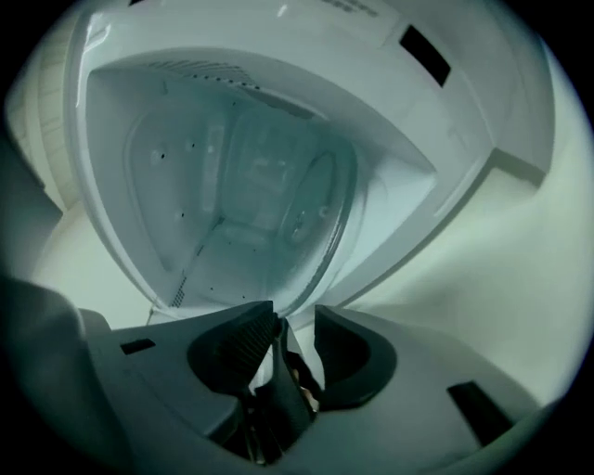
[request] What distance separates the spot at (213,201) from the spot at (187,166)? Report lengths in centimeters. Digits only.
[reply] 11.8
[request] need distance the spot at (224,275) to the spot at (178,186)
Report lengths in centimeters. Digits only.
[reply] 18.5
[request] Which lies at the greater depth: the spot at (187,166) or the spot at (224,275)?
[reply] spot at (224,275)
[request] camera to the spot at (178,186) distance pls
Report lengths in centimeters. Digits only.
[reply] 16.9
